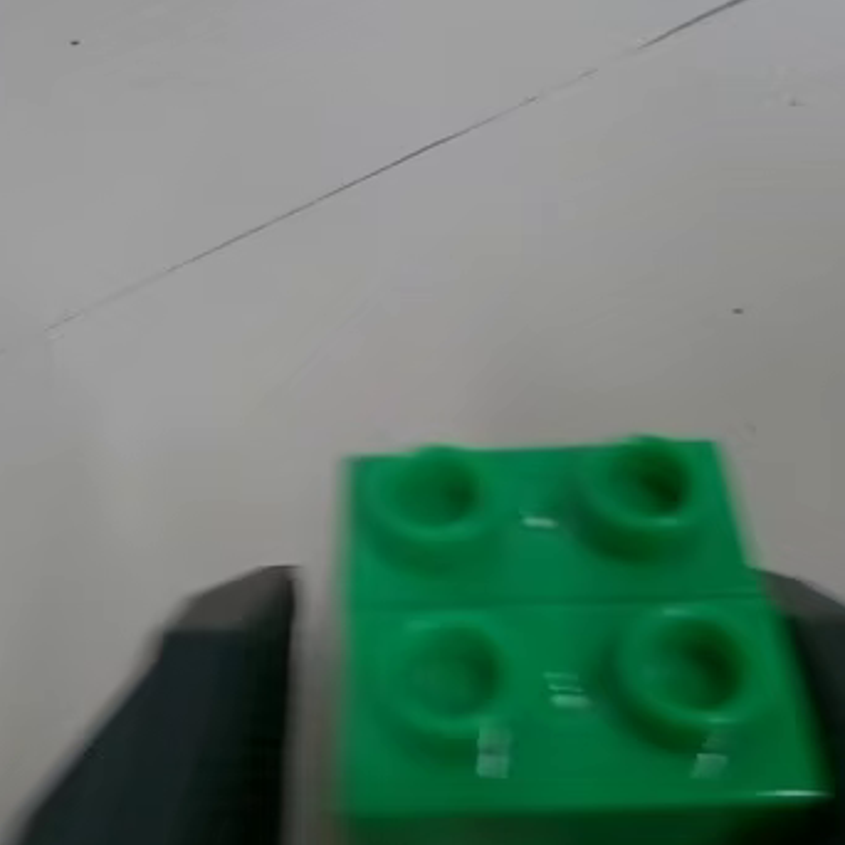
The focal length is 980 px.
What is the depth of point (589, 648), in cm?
7.2
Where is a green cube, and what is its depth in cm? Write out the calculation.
Location: (574, 715)
Opposite edges: (345, 707), (799, 686)
Size in pixels = √((799 - 345)² + (707 - 686)²) = 454 px
True size ≈ 3.3 cm
Depth = focal length · true size / size in pixels = 980 · 3.3 / 454 = 7.1 cm
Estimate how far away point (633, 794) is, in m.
0.065
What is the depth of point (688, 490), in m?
0.078
